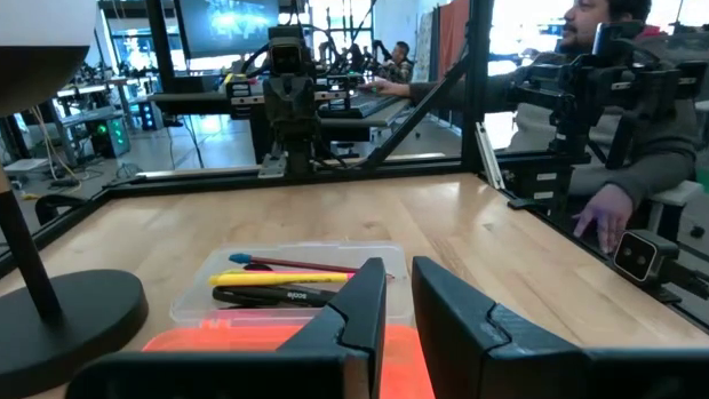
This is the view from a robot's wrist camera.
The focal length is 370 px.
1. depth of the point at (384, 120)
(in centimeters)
It's about 106.2 centimeters away.
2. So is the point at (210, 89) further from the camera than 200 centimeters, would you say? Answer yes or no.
no
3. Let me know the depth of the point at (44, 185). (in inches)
The point at (44, 185) sits about 143.5 inches away.
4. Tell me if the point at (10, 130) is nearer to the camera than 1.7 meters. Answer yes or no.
no
